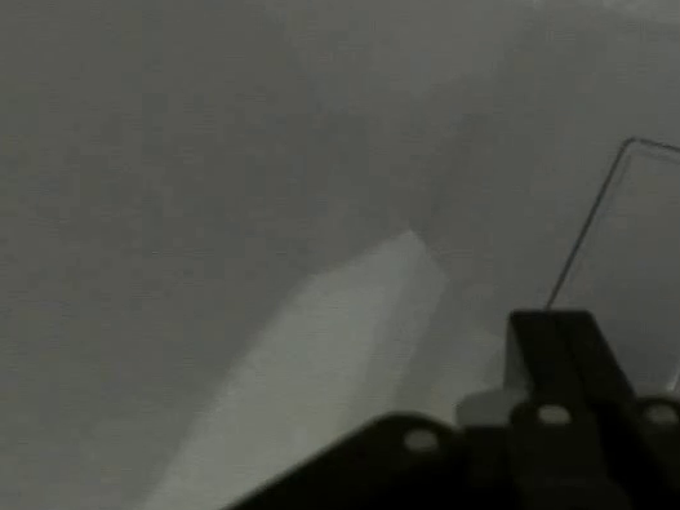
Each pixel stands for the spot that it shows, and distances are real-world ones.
### If I drew a straight line from the point at [580, 473] to the point at [564, 364], how long would it be? Don't use digits.
Four centimetres

### what depth is the point at [565, 484] at
Don't use digits.
Ten centimetres

### If I'm looking through this camera, how far away is the point at [347, 459]? Don't use digits.
Twelve centimetres

### Which is more close to camera, the point at [564, 364] or the point at [580, 473]?
The point at [580, 473]

### What's the depth of the point at [520, 359] in this frame? Don't use digits.
Fifteen centimetres

### What's the camera's distance to the point at [356, 487]? Don't use digits.
Eleven centimetres

